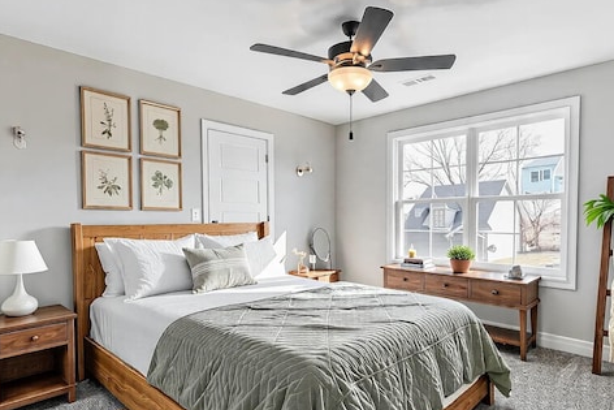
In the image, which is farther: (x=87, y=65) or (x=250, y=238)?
(x=250, y=238)

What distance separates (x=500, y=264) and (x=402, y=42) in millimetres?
2399

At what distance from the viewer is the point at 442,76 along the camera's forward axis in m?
3.57

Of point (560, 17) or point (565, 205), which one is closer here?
point (560, 17)

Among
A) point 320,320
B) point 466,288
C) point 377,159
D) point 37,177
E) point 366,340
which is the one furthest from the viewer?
point 377,159

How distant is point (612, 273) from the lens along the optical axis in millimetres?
3094

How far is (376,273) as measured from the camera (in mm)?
4890

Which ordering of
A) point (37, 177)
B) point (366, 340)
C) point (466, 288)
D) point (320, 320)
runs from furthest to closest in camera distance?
point (466, 288) → point (37, 177) → point (320, 320) → point (366, 340)

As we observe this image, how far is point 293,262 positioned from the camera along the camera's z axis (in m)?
4.87

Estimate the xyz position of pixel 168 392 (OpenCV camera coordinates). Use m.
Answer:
(-0.70, 0.96, 2.04)

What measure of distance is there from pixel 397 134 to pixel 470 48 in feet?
5.65

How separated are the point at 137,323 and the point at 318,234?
115 inches

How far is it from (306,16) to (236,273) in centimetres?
198

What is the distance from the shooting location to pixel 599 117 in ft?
10.5

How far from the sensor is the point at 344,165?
5.31 meters

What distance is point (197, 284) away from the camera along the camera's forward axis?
3.07 metres

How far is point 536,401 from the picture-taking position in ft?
8.15

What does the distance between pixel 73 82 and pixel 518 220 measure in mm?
4104

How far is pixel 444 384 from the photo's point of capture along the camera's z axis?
202 cm

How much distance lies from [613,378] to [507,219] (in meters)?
1.61

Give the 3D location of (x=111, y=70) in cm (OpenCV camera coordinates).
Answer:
(-161, -110, 343)

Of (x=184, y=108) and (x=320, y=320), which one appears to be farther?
(x=184, y=108)

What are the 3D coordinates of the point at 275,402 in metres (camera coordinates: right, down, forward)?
(-0.12, 0.76, 1.50)
